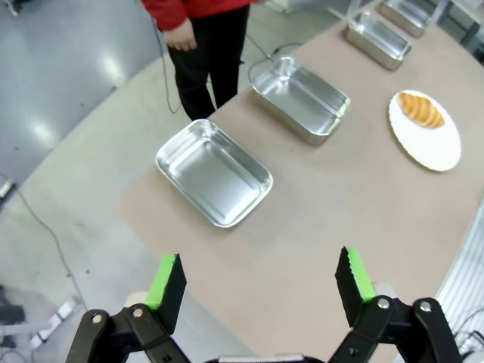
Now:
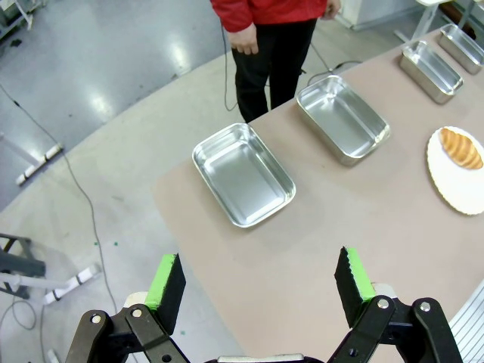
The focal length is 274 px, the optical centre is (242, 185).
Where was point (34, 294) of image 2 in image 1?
[20, 341]
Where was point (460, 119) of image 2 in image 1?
[414, 82]
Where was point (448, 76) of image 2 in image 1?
[395, 43]
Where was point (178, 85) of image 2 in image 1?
[119, 97]
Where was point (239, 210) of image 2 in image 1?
[216, 210]
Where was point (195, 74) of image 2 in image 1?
[134, 83]
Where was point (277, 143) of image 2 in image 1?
[240, 134]
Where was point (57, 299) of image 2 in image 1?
[43, 341]
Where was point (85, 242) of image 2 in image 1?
[57, 276]
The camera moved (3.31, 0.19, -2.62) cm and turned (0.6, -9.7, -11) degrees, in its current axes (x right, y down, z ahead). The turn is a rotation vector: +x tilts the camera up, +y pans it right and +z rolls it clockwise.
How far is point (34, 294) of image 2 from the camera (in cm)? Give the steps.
Match in image 1: (20, 341)
Lens distortion: too large to triangulate
Depth by eye ≈ 132.4 cm
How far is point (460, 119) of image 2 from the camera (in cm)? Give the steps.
Match in image 1: (414, 82)
Lens distortion: too large to triangulate
Depth by eye ≈ 54.6 cm
